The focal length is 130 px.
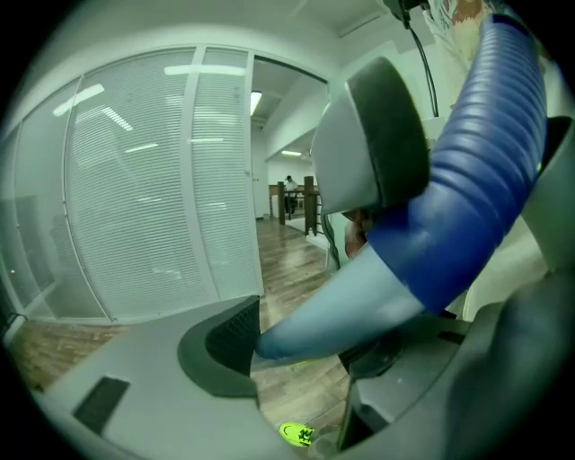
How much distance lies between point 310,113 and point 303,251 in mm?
2643

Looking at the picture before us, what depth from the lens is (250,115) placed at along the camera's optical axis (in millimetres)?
911

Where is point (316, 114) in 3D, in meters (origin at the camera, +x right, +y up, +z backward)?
(0.460, 2.105, -1.995)

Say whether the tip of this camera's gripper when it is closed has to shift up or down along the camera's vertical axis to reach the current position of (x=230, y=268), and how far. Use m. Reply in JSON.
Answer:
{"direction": "down", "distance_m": 0.293}

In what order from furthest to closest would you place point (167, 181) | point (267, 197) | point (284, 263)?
point (267, 197)
point (284, 263)
point (167, 181)

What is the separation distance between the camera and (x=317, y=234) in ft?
9.358

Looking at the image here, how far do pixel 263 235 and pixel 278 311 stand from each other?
7.536 feet

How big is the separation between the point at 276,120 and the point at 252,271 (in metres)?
4.008

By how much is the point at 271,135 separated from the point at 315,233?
3.248m

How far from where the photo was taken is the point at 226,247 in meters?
1.105

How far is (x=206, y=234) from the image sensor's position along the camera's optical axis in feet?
3.270

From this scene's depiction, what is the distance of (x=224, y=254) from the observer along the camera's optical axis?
3.626ft

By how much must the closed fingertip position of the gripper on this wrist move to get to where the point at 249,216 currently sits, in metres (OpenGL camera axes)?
(-0.370, 0.179, -1.030)

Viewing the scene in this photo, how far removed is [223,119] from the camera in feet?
2.730

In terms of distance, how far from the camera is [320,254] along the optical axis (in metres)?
2.260

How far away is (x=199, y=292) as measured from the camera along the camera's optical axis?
41.40 inches

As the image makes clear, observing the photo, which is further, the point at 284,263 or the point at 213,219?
the point at 284,263

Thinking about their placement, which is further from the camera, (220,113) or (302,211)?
(302,211)

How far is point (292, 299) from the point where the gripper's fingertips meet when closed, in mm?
1388

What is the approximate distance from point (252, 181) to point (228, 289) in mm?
1035

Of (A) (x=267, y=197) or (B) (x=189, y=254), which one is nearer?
(B) (x=189, y=254)

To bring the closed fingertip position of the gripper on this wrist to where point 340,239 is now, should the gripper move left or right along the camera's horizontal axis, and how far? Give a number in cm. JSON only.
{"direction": "right", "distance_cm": 57.9}

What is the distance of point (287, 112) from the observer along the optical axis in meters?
2.686

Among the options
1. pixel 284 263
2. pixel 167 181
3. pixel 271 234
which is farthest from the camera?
pixel 271 234

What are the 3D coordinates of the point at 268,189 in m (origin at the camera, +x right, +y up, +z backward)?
(-0.840, 1.518, -4.793)

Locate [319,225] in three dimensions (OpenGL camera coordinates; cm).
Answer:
(59.4, 11.7, -281.9)

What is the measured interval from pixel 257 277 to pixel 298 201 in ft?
12.385
